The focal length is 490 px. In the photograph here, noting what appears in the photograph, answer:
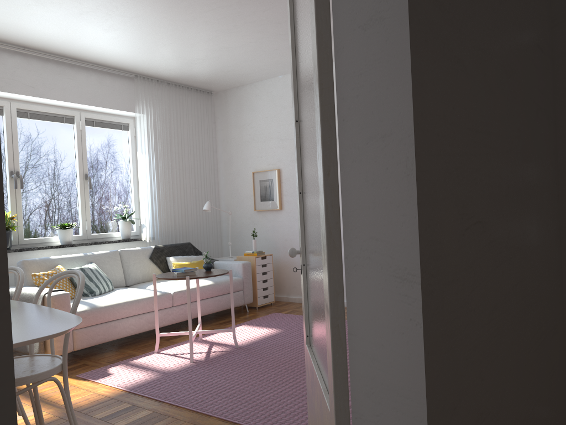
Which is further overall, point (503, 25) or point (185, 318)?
point (185, 318)

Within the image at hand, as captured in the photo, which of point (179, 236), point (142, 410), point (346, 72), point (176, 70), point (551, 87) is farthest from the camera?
point (179, 236)

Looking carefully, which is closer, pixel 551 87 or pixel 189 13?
pixel 551 87

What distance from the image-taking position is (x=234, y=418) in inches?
108

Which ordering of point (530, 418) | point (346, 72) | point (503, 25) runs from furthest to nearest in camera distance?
point (530, 418) → point (503, 25) → point (346, 72)

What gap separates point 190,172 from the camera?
649 cm

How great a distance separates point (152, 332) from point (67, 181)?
1.95 metres

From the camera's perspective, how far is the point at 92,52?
16.6 ft

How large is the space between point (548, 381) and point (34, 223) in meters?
5.14

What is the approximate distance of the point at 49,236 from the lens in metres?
5.29

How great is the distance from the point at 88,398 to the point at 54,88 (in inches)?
133

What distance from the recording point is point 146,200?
5.90 meters

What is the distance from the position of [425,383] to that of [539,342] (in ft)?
2.36

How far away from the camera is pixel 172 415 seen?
287 centimetres

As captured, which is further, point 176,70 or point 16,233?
point 176,70

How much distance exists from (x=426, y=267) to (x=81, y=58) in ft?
18.0

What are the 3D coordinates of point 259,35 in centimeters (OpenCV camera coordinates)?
(-23, -183, 483)

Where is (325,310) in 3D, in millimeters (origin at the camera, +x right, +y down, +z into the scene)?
(58, 121, 665)

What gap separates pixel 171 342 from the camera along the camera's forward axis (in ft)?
15.0

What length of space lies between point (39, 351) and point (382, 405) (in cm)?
397

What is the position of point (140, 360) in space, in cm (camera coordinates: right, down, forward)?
(-116, 113, 399)

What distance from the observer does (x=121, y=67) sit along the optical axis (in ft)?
18.4

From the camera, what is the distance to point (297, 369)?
3.56m
